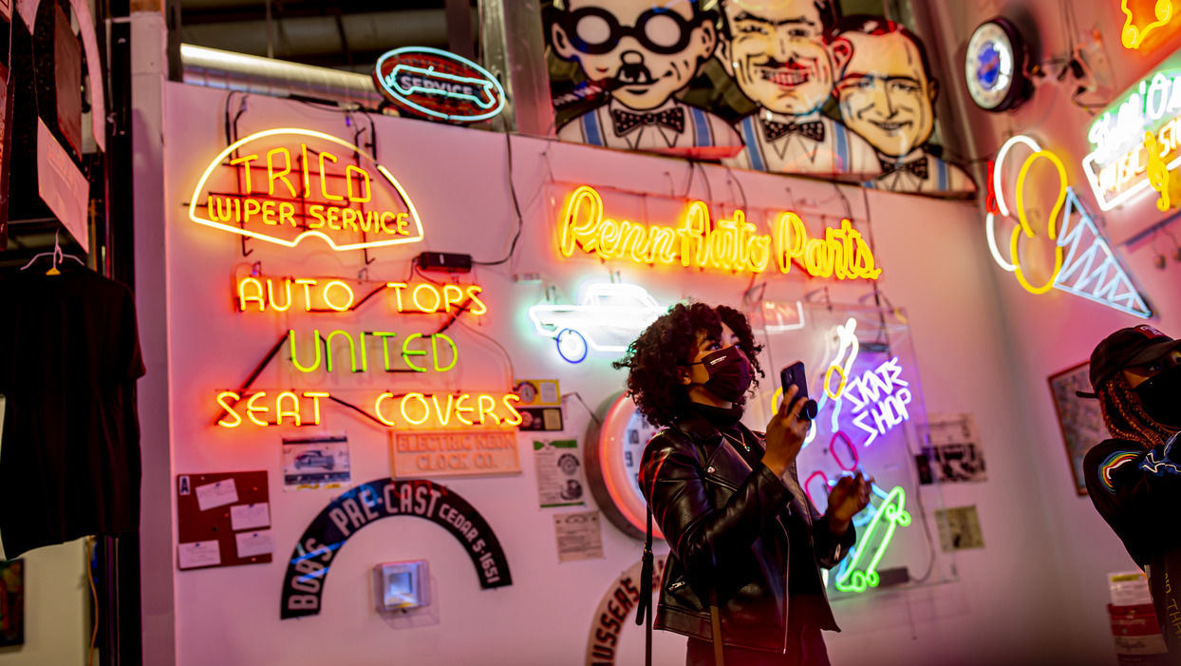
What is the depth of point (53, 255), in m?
3.56
